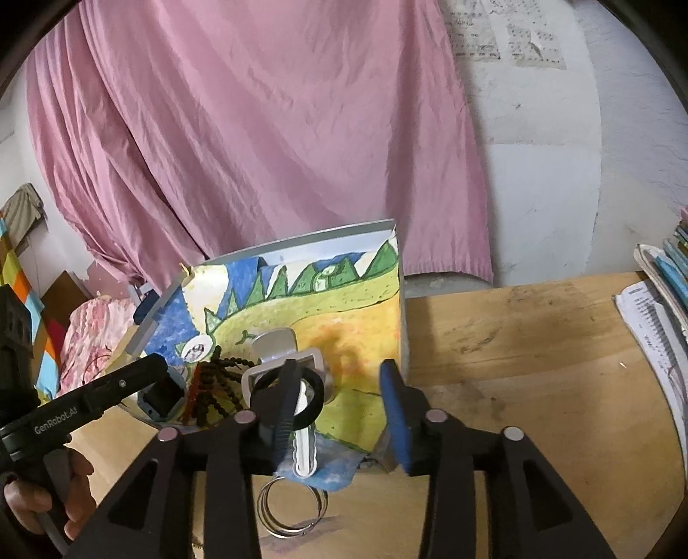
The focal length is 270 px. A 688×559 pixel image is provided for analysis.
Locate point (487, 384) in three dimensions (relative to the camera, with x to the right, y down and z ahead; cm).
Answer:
(9.9, 5.7, 15.2)

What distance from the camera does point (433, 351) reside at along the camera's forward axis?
0.187m

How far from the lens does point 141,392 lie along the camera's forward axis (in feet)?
0.587

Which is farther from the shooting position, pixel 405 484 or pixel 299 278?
pixel 299 278

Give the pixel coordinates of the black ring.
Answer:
(314, 400)

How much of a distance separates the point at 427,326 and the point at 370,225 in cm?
13.8

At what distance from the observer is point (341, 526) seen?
11.4 cm

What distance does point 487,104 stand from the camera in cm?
47.5

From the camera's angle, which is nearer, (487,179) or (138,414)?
(138,414)

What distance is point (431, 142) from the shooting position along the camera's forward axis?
543 mm

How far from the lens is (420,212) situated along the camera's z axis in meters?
0.694

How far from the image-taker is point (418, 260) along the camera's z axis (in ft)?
2.652

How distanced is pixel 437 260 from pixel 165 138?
93.8cm

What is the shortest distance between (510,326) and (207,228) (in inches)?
33.29

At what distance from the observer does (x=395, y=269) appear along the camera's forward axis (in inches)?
9.02

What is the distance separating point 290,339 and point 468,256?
69.0cm

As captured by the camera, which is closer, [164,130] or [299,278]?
[299,278]

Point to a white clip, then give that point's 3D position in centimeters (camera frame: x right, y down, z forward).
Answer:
[303, 447], at (-1.8, 7.5, 11.9)

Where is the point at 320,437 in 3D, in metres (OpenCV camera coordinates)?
(-0.012, 0.087, 0.150)
